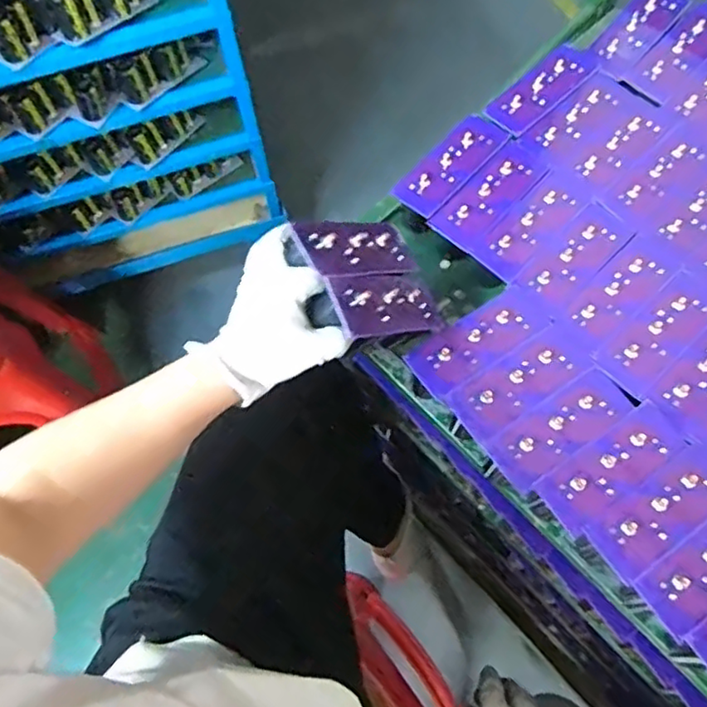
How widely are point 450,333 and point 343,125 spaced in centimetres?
102.1

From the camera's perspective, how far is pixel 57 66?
2.714ft

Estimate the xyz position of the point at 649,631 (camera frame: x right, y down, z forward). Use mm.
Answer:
(257, 241, 550)

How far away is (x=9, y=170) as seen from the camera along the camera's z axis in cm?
97.4

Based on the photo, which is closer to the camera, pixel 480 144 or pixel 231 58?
pixel 480 144

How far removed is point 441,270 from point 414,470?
27.7 cm

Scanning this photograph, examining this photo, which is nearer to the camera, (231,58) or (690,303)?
(690,303)

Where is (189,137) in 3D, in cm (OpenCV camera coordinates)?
(-27.6, -36.4, 106.8)

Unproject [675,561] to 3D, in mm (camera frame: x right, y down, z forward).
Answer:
(263, 170, 517)

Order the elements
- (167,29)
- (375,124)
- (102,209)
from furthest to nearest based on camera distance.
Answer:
(375,124) > (102,209) > (167,29)

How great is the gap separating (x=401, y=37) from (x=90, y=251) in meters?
0.973

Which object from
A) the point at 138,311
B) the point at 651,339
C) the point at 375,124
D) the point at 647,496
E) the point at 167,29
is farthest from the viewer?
the point at 375,124

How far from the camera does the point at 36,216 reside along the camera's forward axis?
1.085 m

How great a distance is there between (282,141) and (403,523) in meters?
0.913

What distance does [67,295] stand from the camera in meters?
1.205

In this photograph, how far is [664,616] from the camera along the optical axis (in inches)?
19.86

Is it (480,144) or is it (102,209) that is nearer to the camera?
(480,144)

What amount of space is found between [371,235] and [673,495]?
340 millimetres

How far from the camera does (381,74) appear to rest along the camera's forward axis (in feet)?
5.028

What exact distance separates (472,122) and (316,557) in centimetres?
48.7

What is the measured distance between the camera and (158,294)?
1.290 meters

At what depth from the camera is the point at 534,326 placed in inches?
23.68

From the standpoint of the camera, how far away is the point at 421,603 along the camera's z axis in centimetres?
100.2
